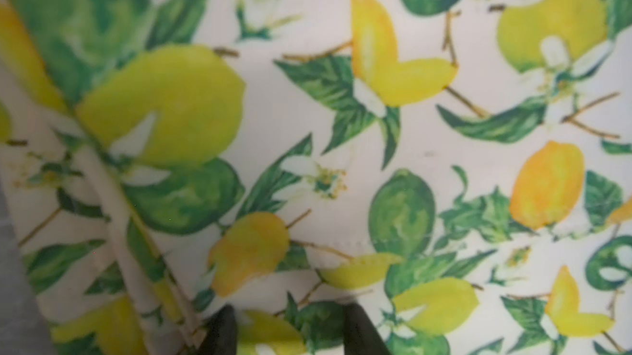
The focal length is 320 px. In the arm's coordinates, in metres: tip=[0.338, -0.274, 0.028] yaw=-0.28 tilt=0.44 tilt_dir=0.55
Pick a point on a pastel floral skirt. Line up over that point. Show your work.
Pastel floral skirt: pixel (327, 82)
Going straight down, the gripper lands at: (294, 322)
Offset right in the picture ≈ 0.002 m
Offset up in the picture ≈ 0.065 m
Picture right, in the arm's axes = (cos(yaw), sin(yaw)) = (cos(-0.28), sin(-0.28)) = (0.961, -0.276)
Picture up, in the arm's axes = (-sin(yaw), cos(yaw)) = (0.276, 0.961)
Move = offset right · picture right + offset up · picture up = 0.002 · (0.961, -0.276) + 0.065 · (0.276, 0.961) = (0.020, 0.062) m
New position = tip + move = (0.338, -0.274) + (0.020, 0.062) = (0.358, -0.212) m
Distance to move = √(0.020² + 0.062²) = 0.065 m
Lined up before the move (within 0.02 m)? 0.065 ≥ 0.02, so no
